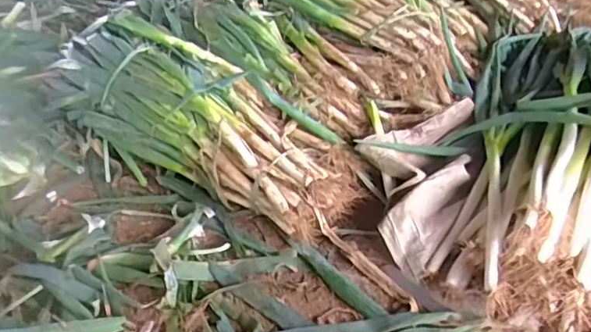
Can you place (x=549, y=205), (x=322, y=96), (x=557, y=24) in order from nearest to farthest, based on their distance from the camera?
(x=549, y=205), (x=322, y=96), (x=557, y=24)

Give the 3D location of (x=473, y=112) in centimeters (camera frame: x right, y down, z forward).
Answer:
(44.2, -13.2, 135.5)

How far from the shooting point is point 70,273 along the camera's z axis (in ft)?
3.672

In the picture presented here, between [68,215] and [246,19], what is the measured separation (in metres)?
0.698

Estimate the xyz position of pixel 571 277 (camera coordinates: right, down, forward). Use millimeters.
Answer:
(447, 181, 889)

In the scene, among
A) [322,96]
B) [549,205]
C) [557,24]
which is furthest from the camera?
[557,24]

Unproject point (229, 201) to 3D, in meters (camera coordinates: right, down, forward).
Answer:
(-0.154, 0.082, 1.263)

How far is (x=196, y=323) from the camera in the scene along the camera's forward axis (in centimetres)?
102.1

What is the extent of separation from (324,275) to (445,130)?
0.501 m

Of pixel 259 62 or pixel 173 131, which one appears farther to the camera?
pixel 259 62

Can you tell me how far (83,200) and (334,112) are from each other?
663 millimetres

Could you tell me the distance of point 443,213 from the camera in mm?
1132

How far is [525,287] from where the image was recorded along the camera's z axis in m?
0.910

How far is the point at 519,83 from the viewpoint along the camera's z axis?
1.391 meters

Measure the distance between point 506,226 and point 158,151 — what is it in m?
0.799

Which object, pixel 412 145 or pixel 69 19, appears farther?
pixel 69 19

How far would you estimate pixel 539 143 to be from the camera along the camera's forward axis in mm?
1165

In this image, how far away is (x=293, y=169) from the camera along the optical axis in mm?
1153

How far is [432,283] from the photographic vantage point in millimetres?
1020

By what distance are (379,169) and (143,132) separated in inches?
22.56

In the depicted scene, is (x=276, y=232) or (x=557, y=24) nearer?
(x=276, y=232)

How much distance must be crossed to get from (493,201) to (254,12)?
2.776ft

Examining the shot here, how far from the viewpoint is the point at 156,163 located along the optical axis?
1.350 meters
